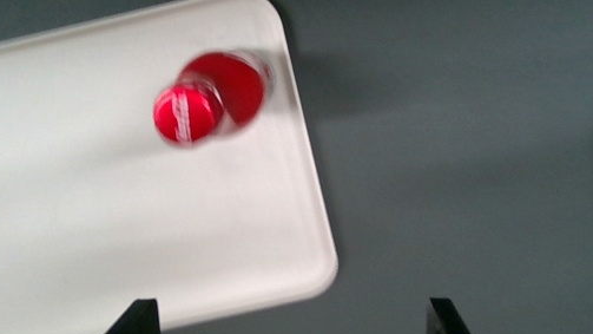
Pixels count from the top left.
> How wide is the red round cap located at (189,110), so I know how far to open the claw?
a. 30 mm
b. 63 mm
a
> Say how far the red round cap located at (189,110) is from the bottle located at (221,91).
a. 41 mm
b. 11 mm
c. 21 mm
d. 6 mm
c
> What distance is the bottle located at (221,91) from the camera at?
a. 123 mm
b. 211 mm
c. 71 mm
d. 42 mm
b
